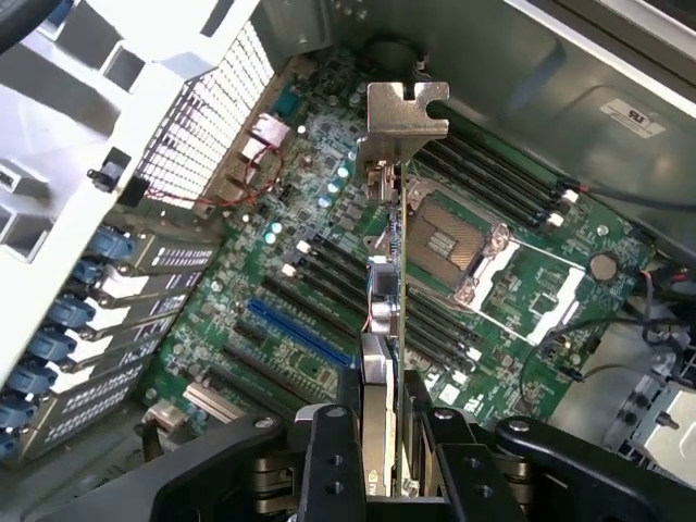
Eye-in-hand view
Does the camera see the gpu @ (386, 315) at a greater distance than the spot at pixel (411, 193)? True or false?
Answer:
false
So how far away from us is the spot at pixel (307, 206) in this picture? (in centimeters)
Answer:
approx. 33.1cm
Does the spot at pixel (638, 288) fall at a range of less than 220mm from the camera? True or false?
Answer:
false
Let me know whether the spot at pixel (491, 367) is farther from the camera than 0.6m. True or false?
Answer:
false
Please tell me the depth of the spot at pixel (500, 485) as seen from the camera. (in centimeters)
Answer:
approx. 7.6cm
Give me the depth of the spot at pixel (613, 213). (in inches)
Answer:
approx. 12.7in
